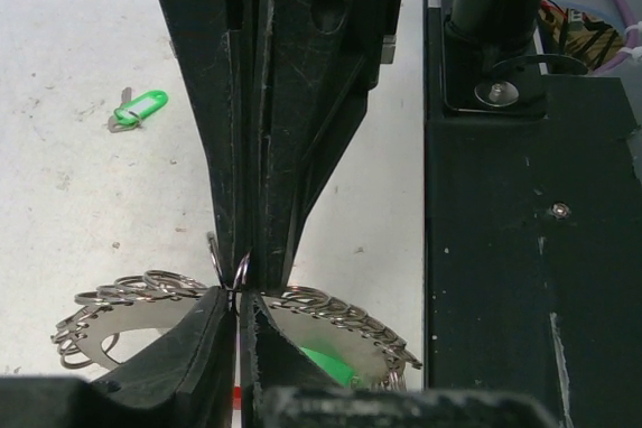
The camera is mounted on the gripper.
The arm's lateral step to align the jaws with the green-tagged key near (x=150, y=101) is 79 mm left.
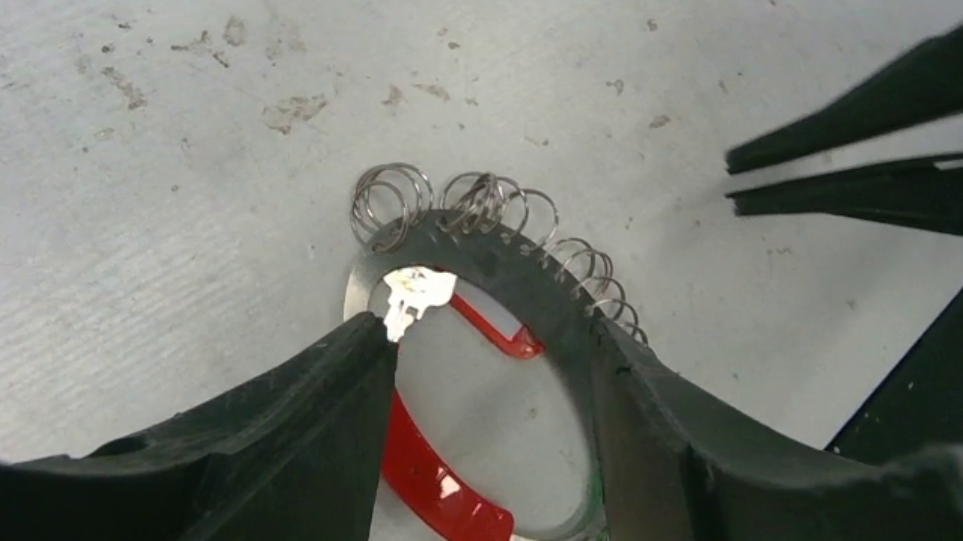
The arm's lateral step to align the jaws with the red curved segment near (x=466, y=517) is 8 mm left.
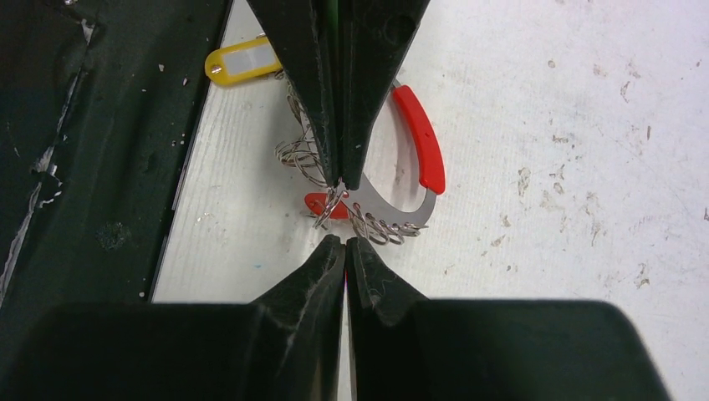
The arm's lateral step to align the jaws with the yellow key is 64 mm left.
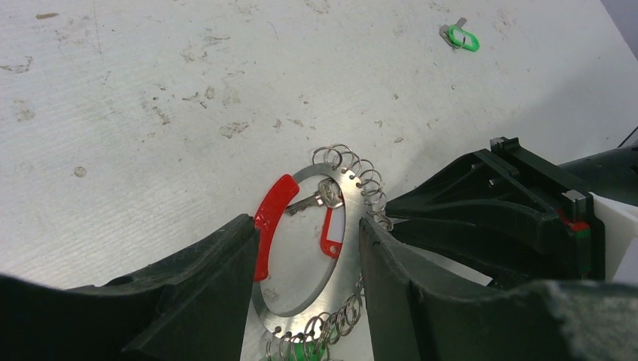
The arm's lateral step to align the jaws with the red curved segment near (x=284, y=189) is 20 mm left.
